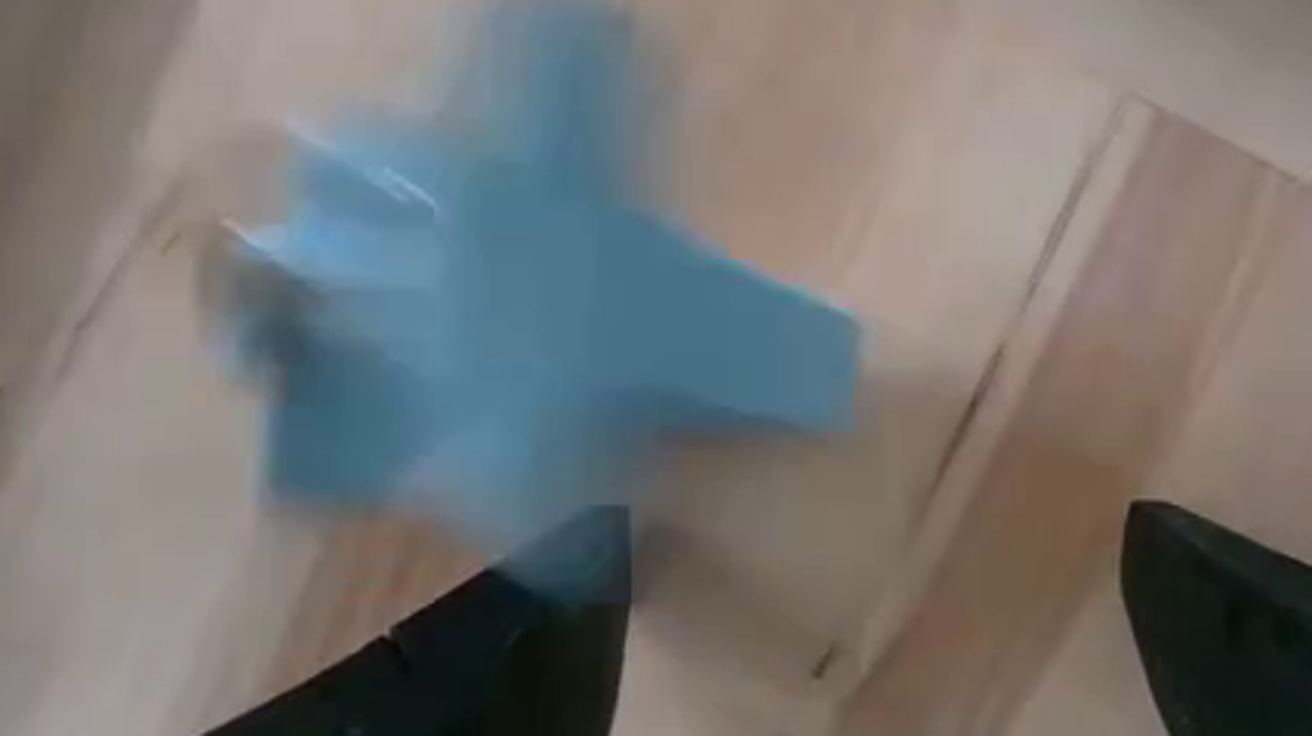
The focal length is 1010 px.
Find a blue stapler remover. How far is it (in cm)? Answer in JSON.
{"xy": [518, 278], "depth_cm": 10.6}
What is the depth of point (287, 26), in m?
0.108
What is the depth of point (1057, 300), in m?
0.110
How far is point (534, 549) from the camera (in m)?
0.093
